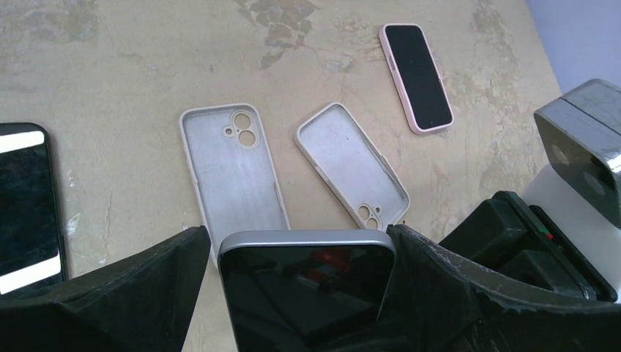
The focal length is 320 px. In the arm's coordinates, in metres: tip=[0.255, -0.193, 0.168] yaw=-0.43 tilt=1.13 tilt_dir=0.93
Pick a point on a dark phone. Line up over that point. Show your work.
Dark phone: at (33, 269)
Where the gripper would land: (298, 232)
Error right in the picture ~ -0.141 m
Error up in the picture ~ -0.019 m
Picture right, in the arm's axes = (cos(yaw), sin(yaw)) = (cos(-0.43), sin(-0.43)) = (0.909, -0.417)
Picture up, in the arm's axes = (-sin(yaw), cos(yaw)) = (0.417, 0.909)
Move = error right * picture right + error up * picture up = -0.141 * (0.909, -0.417) + (-0.019) * (0.417, 0.909) = (-0.136, 0.042) m
Goal = tip + move = (0.255, -0.193) + (-0.136, 0.042) = (0.119, -0.151) m
Length of the move = sqrt((-0.136)**2 + 0.042**2) = 0.142 m
Lined up to begin with (within 0.02 m)? 0.142 >= 0.02, so no
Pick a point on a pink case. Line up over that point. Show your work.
Pink case: at (417, 130)
Where the gripper would land: (298, 232)
Error right in the picture ~ 0.215 m
Error up in the picture ~ 0.148 m
Picture right, in the arm's axes = (cos(yaw), sin(yaw)) = (cos(-0.43), sin(-0.43)) = (0.909, -0.417)
Picture up, in the arm's axes = (-sin(yaw), cos(yaw)) = (0.417, 0.909)
Move = error right * picture right + error up * picture up = 0.215 * (0.909, -0.417) + 0.148 * (0.417, 0.909) = (0.257, 0.045) m
Goal = tip + move = (0.255, -0.193) + (0.257, 0.045) = (0.512, -0.148) m
Length of the move = sqrt(0.257**2 + 0.045**2) = 0.261 m
Lined up to begin with (within 0.02 m)? 0.261 >= 0.02, so no
